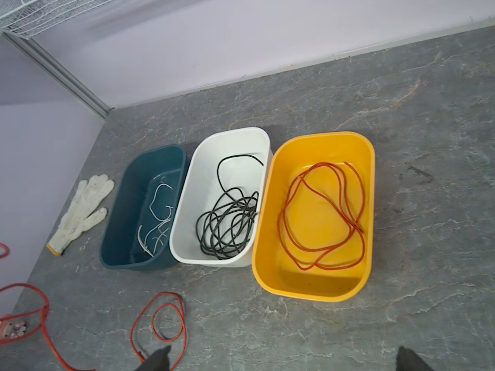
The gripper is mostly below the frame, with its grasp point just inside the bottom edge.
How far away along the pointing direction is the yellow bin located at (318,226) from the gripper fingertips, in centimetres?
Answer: 31.2 centimetres.
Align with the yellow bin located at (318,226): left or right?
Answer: Right.
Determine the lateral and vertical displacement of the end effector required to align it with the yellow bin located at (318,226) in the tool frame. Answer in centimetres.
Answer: Right: 6.3 centimetres, down: 12.1 centimetres.
